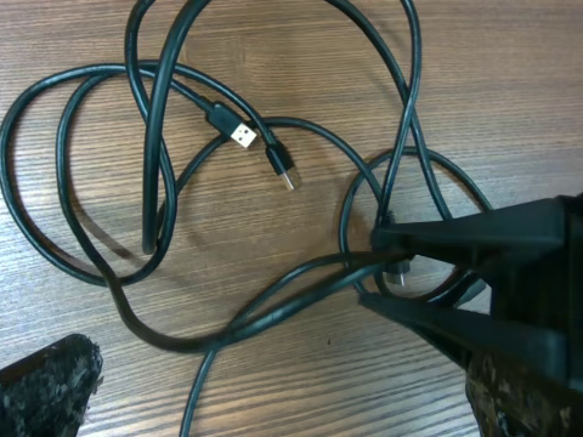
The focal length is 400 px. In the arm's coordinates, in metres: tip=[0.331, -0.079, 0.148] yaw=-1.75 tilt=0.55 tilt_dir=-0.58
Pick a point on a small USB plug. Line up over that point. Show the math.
Small USB plug: at (225, 119)
Where the gripper would land: (226, 282)
Gap right in the picture ≈ -0.003 m
Gap up in the picture ≈ 0.101 m
Picture right, in the arm's axes = (cos(yaw), sin(yaw)) = (cos(-1.75), sin(-1.75)) = (-0.178, -0.984)
Picture up, in the arm's axes = (-sin(yaw), cos(yaw)) = (0.984, -0.178)
Move = gap right · picture right + gap up · picture up = -0.003 · (-0.178, -0.984) + 0.101 · (0.984, -0.178) = (0.100, -0.015) m
New position = tip + move = (0.331, -0.079) + (0.100, -0.015) = (0.431, -0.094) m
Length of the move = √(0.100² + (-0.015)²) = 0.101 m
Lined up before moving (within 0.02 m)? 0.101 ≥ 0.02, so no
